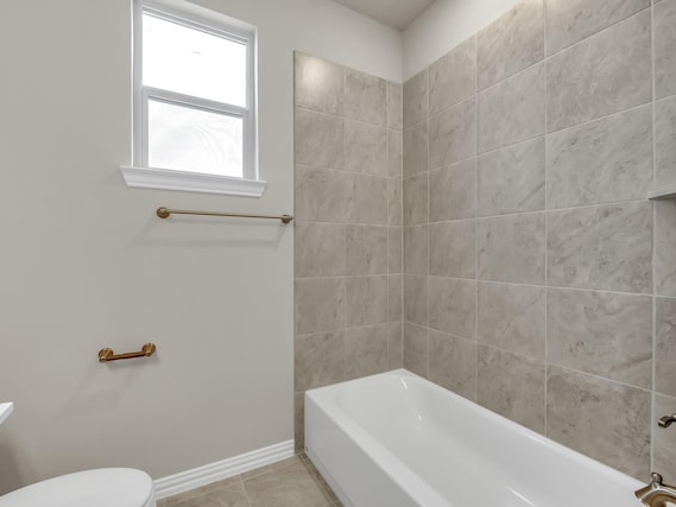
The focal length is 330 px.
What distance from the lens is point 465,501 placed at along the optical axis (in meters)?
1.44

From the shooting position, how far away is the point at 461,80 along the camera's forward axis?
182 centimetres

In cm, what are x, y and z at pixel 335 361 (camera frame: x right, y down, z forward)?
(-2, 67, 201)

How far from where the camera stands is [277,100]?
181 centimetres

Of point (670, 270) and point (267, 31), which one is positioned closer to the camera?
point (670, 270)

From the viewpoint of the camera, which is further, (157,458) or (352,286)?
(352,286)

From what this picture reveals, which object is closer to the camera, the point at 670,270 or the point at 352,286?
the point at 670,270

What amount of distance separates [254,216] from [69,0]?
1177 millimetres

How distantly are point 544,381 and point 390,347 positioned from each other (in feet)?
3.10

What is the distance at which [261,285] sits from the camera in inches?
70.4

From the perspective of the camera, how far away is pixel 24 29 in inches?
51.1

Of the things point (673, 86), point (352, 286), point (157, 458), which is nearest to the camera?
point (673, 86)

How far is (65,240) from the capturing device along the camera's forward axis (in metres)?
1.37

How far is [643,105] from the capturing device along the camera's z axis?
3.81 feet

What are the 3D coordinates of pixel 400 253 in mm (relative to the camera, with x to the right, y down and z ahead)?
(432, -1, 2244)

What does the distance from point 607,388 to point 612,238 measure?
580mm

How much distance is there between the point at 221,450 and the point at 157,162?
1.52 metres

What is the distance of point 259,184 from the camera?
174 cm

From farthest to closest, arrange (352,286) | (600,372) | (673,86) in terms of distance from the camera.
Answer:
1. (352,286)
2. (600,372)
3. (673,86)

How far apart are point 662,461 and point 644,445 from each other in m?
0.06

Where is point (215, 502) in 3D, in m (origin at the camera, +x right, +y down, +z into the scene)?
(-0.58, 1.18, 1.53)

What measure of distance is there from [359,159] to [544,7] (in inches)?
43.4

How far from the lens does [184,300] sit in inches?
63.1
